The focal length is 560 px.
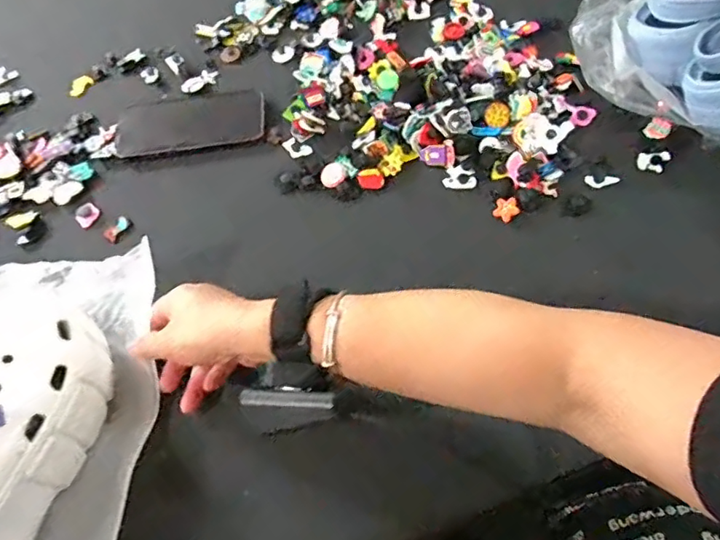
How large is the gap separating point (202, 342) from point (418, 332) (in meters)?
0.162

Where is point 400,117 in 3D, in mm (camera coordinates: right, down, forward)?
(44, -165, 593)

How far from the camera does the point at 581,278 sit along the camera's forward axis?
50.0 centimetres

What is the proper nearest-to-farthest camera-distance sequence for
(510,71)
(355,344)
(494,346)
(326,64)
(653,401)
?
(653,401) < (494,346) < (355,344) < (510,71) < (326,64)

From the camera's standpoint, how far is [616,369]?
0.944 ft

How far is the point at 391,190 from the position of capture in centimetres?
55.2

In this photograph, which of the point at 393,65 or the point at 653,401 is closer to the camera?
the point at 653,401

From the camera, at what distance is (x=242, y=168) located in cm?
59.7

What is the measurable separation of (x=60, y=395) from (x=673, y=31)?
24.95 inches

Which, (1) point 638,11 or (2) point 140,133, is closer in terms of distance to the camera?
(1) point 638,11

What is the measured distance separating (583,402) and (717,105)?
35.2 cm

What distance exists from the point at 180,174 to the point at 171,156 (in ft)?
0.094

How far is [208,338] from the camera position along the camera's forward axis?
0.405 meters

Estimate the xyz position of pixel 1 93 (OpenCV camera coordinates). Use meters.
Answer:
(-0.430, -0.214, 0.700)

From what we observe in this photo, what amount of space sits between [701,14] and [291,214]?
447 millimetres

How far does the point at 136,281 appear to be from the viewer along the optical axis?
506 millimetres

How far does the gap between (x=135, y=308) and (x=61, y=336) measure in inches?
2.46

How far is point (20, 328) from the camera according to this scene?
44.4 centimetres

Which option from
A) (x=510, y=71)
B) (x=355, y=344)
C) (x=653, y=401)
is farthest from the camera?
(x=510, y=71)

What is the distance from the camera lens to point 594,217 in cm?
52.4

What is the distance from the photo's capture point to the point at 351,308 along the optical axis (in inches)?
14.47

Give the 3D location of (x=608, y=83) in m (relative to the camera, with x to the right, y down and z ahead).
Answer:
(0.266, -0.200, 0.569)

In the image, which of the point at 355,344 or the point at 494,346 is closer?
the point at 494,346
